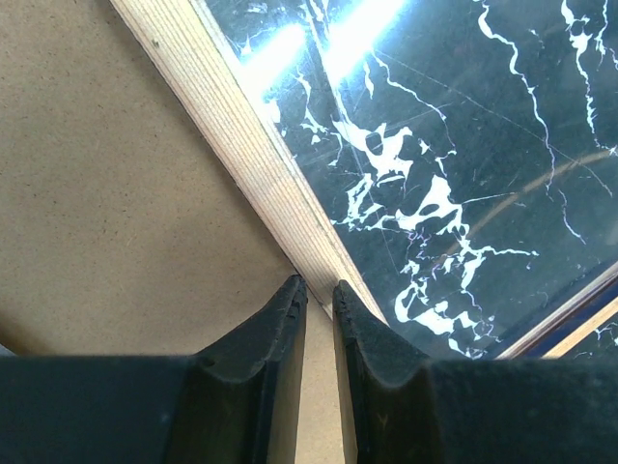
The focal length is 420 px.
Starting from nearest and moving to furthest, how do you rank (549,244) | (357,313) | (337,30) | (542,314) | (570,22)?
(357,313) → (337,30) → (570,22) → (549,244) → (542,314)

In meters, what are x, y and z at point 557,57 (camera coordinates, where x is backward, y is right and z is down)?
(-0.169, 0.104, -0.073)

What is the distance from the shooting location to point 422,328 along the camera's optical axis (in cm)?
21.2

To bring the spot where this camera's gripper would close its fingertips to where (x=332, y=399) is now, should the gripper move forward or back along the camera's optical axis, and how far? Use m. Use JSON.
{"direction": "forward", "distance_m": 0.052}

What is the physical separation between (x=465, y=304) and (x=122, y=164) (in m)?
0.177

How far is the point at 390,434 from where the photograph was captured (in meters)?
0.048

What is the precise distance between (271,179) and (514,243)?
0.462 ft

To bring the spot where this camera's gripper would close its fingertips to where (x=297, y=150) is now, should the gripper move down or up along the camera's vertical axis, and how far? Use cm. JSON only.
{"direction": "up", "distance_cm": 4.7}

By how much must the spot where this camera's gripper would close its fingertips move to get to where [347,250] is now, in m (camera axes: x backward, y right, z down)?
(-0.022, 0.012, -0.011)

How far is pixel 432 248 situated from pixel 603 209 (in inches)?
4.62

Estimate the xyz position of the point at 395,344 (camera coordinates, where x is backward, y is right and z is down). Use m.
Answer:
(-0.086, 0.018, 0.023)

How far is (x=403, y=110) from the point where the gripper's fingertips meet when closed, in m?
0.071

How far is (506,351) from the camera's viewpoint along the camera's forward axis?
24.7 cm

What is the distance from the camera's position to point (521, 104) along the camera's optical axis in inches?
6.80

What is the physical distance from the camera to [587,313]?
0.260 metres

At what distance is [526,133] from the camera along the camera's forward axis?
181mm

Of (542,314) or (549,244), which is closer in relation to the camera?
(549,244)

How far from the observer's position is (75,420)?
31mm

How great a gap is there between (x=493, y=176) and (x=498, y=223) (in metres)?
0.027

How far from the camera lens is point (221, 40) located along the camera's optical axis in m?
0.119

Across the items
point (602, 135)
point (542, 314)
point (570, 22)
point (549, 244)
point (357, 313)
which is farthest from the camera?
point (542, 314)

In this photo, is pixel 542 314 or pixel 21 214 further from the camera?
pixel 542 314

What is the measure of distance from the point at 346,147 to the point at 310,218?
0.095 ft

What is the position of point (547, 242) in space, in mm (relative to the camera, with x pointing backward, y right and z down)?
(-221, 130, 6)

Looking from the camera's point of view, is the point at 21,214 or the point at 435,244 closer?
the point at 21,214

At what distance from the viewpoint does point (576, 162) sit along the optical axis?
7.94 inches

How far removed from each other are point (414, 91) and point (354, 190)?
4.2cm
